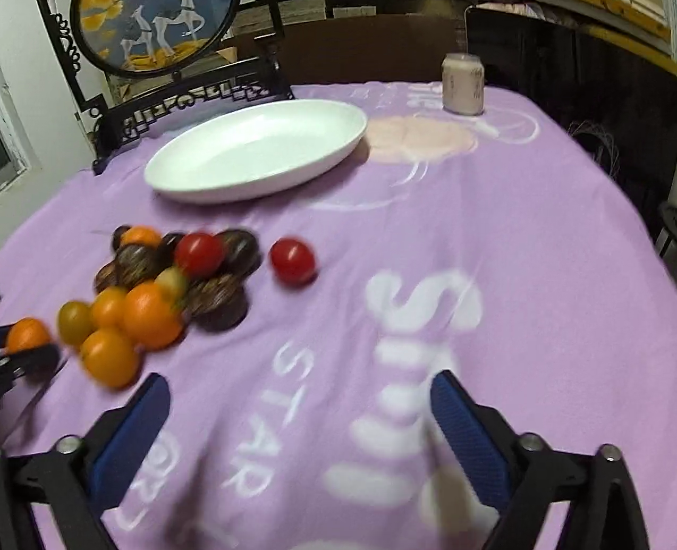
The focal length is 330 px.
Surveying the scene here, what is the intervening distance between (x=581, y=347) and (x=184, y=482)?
22.5cm

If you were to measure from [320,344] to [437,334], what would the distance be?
6.5cm

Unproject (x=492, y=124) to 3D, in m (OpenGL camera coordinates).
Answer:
(0.221, 0.210, -0.390)

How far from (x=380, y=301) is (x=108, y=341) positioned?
0.532 ft

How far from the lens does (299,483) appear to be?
4.84 inches

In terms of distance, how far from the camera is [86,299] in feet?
0.721

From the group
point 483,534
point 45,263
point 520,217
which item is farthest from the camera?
point 45,263

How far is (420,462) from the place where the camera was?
0.124 meters

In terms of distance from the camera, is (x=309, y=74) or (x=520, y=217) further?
(x=309, y=74)

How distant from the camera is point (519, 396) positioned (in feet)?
0.453

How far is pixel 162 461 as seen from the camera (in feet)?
0.424

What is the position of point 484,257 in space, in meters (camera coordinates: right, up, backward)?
(0.101, 0.012, -0.208)

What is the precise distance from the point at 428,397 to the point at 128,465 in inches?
5.12

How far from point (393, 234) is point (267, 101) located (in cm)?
46.8

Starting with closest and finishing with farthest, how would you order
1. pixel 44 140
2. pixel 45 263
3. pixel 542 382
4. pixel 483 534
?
pixel 483 534, pixel 542 382, pixel 45 263, pixel 44 140

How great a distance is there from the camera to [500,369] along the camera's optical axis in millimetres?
151

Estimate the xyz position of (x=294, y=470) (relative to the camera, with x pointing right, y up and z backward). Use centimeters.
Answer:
(-1.8, -8.8, -12.8)

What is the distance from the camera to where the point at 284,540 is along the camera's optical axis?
103 millimetres

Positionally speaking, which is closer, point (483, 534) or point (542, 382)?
point (483, 534)

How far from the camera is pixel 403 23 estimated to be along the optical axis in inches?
34.02

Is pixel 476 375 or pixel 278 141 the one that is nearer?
pixel 476 375

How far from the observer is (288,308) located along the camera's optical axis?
0.648 feet

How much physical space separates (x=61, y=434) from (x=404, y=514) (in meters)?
0.205
